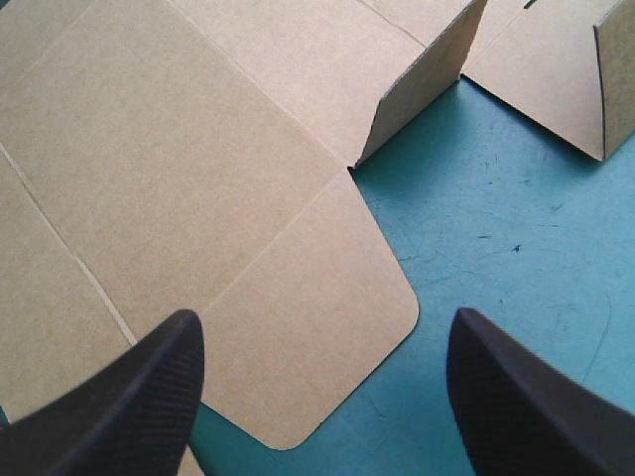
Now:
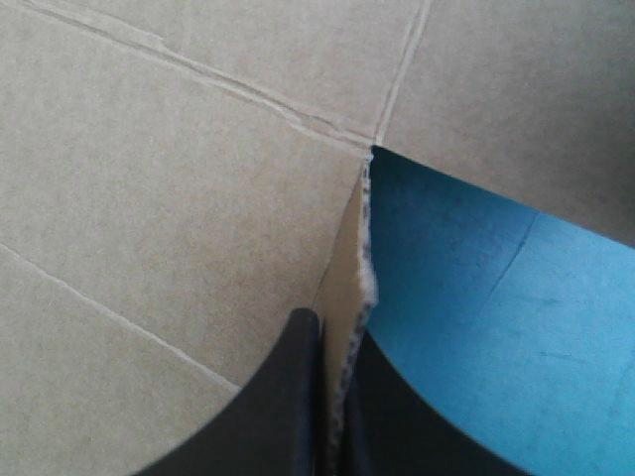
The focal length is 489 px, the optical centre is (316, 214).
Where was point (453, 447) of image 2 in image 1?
on the gripper
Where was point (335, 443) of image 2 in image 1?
on the gripper
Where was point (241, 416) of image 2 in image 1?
on the gripper
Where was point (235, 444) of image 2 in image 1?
on the gripper
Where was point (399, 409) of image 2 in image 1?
on the gripper
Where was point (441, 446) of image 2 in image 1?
on the gripper
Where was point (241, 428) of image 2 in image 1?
on the gripper
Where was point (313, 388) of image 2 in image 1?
on the gripper
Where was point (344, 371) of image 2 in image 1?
on the gripper
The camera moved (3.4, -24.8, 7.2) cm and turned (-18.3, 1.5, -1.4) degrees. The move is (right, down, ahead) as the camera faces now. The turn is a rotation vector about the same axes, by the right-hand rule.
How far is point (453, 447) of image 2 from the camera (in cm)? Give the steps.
In image 1: it moves with the camera, so can't triangulate
Depth ≈ 6.5 cm
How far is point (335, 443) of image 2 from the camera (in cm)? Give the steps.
In image 1: it moves with the camera, so can't triangulate
Depth ≈ 7.7 cm
